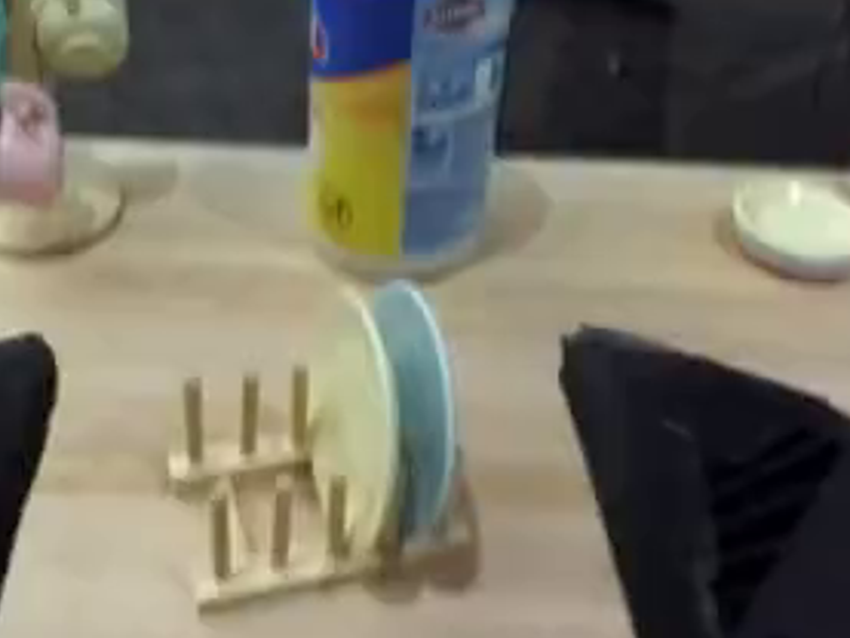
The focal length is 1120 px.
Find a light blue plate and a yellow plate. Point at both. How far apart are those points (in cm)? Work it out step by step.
Light blue plate: at (400, 308), depth ≈ 48.4 cm
Yellow plate: at (354, 418), depth ≈ 48.1 cm
Difference across the image ≈ 5.1 cm
Depth difference = 48.4 - 48.1 = 0.3 cm
Distance = √(difference across the image² + depth difference²) = √(5.1² + 0.3²) = 5.1 cm
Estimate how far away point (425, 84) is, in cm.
57.7
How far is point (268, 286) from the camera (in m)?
0.66
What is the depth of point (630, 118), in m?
2.45
